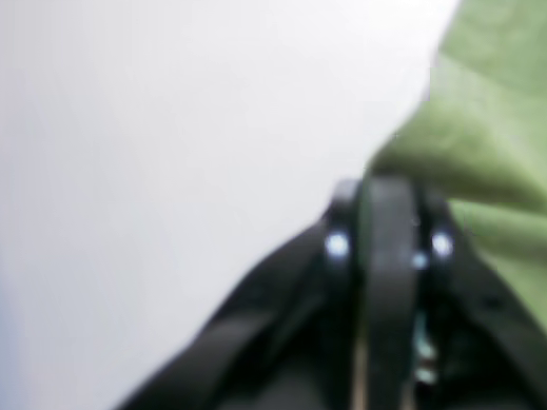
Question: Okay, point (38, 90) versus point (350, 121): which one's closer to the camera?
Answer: point (350, 121)

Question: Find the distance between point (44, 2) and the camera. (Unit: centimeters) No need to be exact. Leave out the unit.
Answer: 21

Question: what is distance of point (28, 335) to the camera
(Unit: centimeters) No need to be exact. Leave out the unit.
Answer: 19

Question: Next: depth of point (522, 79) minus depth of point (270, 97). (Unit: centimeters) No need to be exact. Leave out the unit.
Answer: -3

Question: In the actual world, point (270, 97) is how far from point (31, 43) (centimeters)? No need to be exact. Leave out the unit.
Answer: 9

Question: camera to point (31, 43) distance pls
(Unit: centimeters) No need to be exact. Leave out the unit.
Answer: 21

